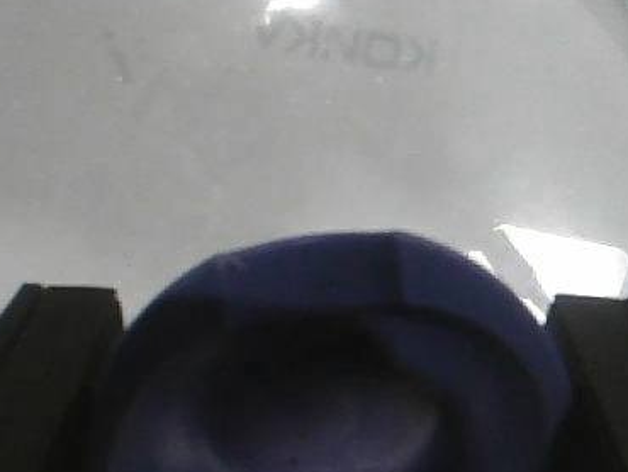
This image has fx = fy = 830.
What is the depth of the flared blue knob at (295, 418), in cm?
9.3
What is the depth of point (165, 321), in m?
0.090
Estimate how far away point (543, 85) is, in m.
0.159
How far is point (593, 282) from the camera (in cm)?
17.0
